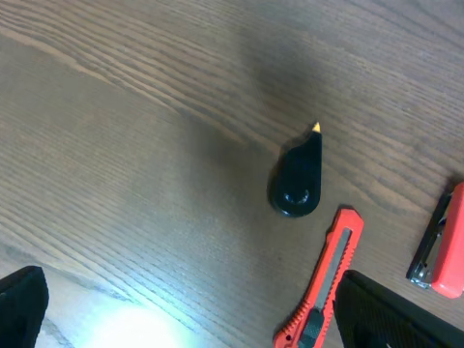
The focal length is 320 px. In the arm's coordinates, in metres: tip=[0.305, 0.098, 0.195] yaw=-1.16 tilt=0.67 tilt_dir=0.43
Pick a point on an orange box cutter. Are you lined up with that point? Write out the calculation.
Orange box cutter: at (304, 333)
Spot straight below the gripper: (189, 257)
Gap right in the image ≈ 0.101 m
Gap up in the image ≈ -0.064 m
Image right, in the arm's axes = (cos(yaw), sin(yaw)) = (cos(-1.16), sin(-1.16)) = (0.399, -0.917)
Image up, in the arm's axes = (-sin(yaw), cos(yaw)) = (0.917, 0.399)
Move = gap right · image right + gap up · image up = 0.101 · (0.399, -0.917) + (-0.064) · (0.917, 0.399) = (-0.018, -0.118) m
Goal = tip + move = (0.305, 0.098) + (-0.018, -0.118) = (0.287, -0.020) m
Distance to move = √((-0.018)² + (-0.118)²) = 0.119 m
Lined up (within 0.02 m)? 0.119 ≥ 0.02, so no
